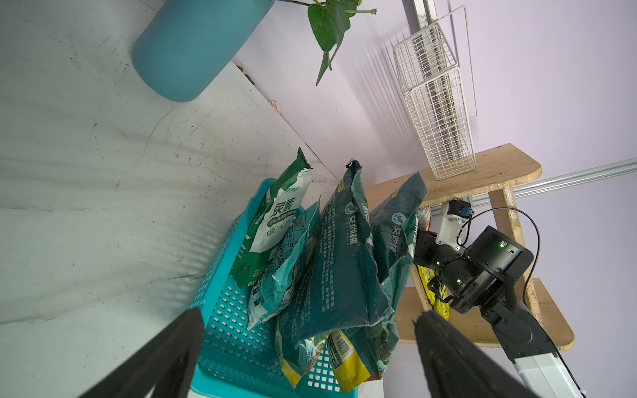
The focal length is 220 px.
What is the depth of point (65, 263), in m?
0.23
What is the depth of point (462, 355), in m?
0.07
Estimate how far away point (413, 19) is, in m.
0.43
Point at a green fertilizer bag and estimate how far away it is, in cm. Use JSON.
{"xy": [275, 214], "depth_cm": 29.3}
